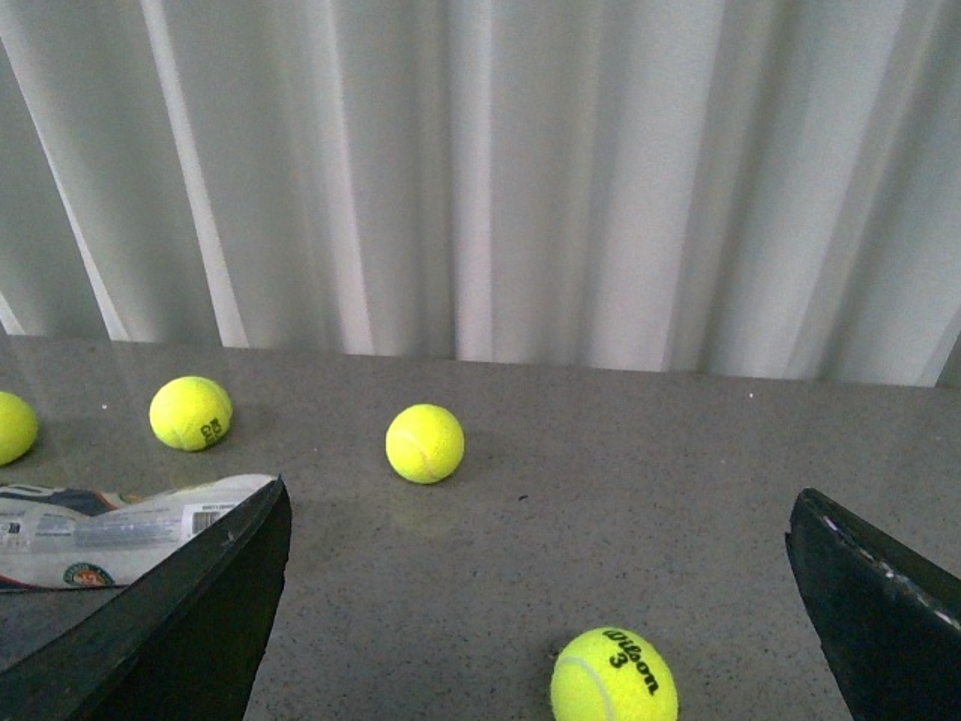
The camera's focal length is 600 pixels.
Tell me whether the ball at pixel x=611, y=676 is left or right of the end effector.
right
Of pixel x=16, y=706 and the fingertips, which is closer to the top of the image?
the fingertips
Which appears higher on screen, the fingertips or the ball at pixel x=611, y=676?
the fingertips
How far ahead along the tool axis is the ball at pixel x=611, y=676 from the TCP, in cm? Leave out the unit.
11.0
